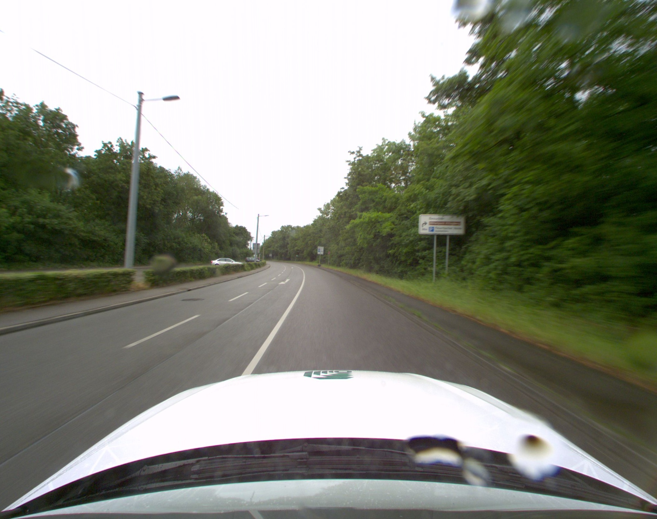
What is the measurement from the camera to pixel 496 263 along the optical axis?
10.4 m

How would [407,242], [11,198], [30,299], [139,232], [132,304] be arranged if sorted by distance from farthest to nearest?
[139,232]
[11,198]
[407,242]
[132,304]
[30,299]

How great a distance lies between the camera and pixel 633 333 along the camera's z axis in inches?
224

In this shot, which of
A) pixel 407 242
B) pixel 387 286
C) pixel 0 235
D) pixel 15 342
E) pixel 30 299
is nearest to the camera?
pixel 15 342

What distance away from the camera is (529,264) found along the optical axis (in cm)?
998

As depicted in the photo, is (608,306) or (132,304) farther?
(132,304)

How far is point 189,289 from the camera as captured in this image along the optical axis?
14903 mm

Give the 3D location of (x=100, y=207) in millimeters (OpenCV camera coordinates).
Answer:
(-30509, -6823, 38757)

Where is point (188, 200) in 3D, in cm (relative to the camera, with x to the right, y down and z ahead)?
(-2757, -1139, 5721)

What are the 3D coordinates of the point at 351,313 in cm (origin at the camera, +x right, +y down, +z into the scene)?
(65, 151, 834)

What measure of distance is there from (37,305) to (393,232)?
56.8 ft

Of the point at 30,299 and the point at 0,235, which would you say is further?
the point at 0,235

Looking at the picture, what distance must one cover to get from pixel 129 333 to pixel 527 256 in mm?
10672

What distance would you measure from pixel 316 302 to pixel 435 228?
816cm

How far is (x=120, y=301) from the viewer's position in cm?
1015

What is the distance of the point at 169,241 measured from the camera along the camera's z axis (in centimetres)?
5115

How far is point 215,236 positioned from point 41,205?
5243cm

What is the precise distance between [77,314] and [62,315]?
34 centimetres

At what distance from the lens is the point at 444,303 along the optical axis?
8.86 meters

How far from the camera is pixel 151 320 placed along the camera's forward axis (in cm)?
755

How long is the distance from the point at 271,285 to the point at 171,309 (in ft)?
29.4

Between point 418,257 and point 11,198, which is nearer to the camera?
point 418,257

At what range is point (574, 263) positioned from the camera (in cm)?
694
